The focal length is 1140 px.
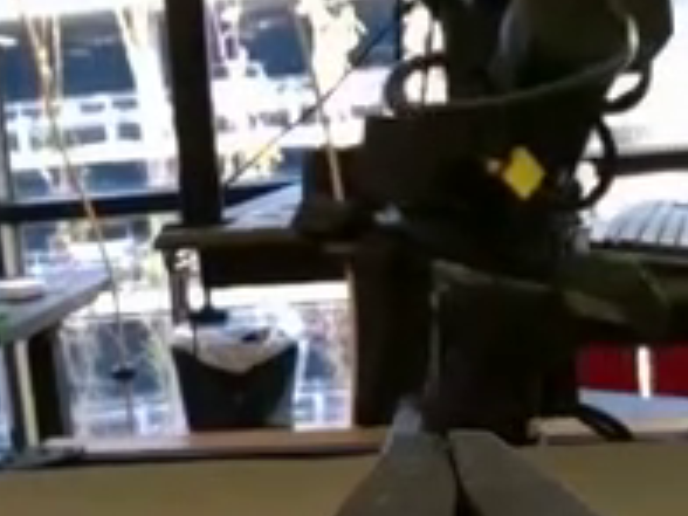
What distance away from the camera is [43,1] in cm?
338.4

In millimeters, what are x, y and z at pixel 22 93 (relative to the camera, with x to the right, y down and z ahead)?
(-970, -494, 3426)

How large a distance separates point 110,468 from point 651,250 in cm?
64.0

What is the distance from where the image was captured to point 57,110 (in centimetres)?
342.9

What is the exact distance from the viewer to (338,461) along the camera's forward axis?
2.525 ft

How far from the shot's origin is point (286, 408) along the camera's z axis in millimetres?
3285

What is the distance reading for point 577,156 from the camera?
502 mm

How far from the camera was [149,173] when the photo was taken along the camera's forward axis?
343.8 centimetres

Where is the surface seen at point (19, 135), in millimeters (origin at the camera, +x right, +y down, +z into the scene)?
(-987, -370, 3445)

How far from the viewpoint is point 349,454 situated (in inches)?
31.04

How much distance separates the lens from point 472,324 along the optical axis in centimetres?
54.1

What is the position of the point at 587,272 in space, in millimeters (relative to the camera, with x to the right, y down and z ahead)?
(107, 7, 506)

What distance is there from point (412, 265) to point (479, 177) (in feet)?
0.223

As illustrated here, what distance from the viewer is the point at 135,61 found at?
11.145ft
